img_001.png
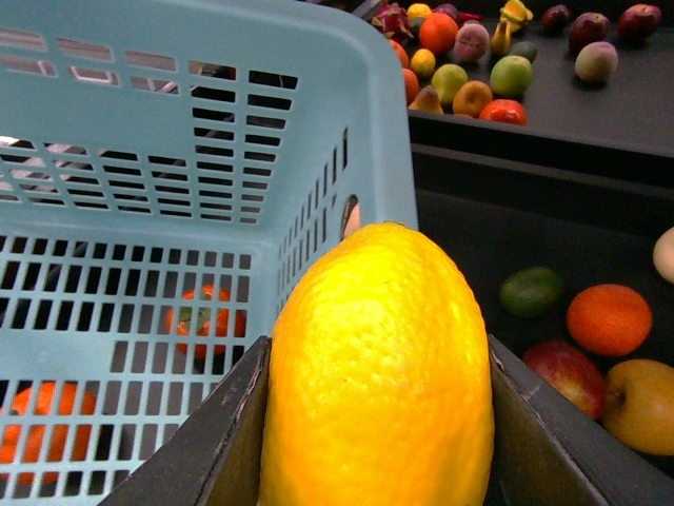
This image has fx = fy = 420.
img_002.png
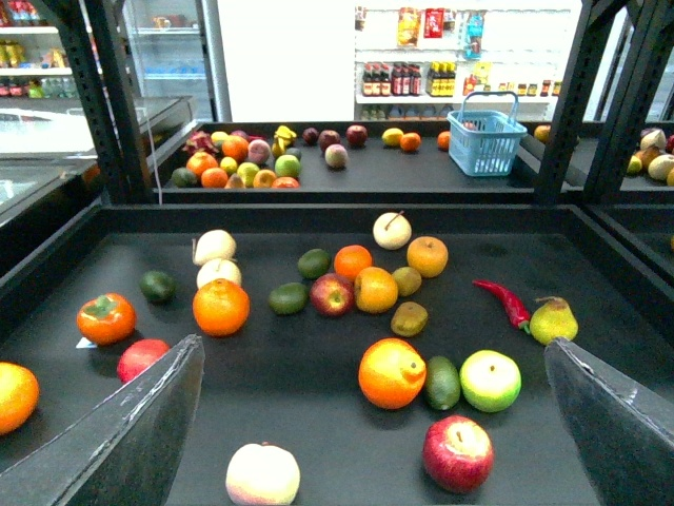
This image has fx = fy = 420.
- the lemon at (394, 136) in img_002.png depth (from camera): 166 cm
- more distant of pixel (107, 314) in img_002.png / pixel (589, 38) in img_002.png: Pixel (589, 38) in img_002.png
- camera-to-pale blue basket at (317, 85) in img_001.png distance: 21 cm
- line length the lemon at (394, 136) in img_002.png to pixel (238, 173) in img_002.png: 68 cm
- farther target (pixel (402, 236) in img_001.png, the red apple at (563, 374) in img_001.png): The red apple at (563, 374) in img_001.png
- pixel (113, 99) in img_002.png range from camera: 95 cm
